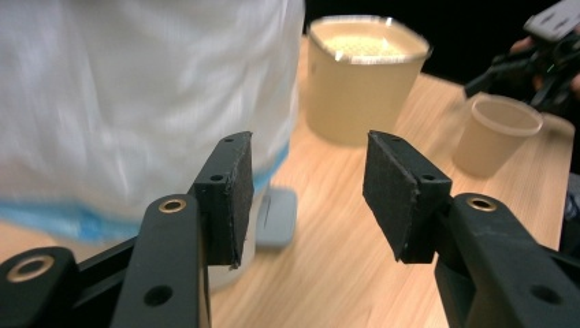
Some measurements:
Operator: Determine the distance from the grey pedal at [277, 217] to the spot at pixel [249, 25]. Answer in inches.
Robot: 7.8
Operator: Is distance camera to the spot at pixel [223, 235] smaller than 2 inches? Reply YES or NO.
Robot: NO.
Operator: Taking 20 inches as the threshold, is the grey pedal at [277, 217] beyond it from the camera? Reply YES or NO.
Robot: NO.
Operator: Does the spot at pixel [249, 25] fall at a range of less than 3 inches from the camera? Reply YES or NO.
Robot: NO.
Operator: Okay, the spot at pixel [551, 17] versus the spot at pixel [185, 151]: which one's closer to the camera?
Robot: spot at pixel [185, 151]
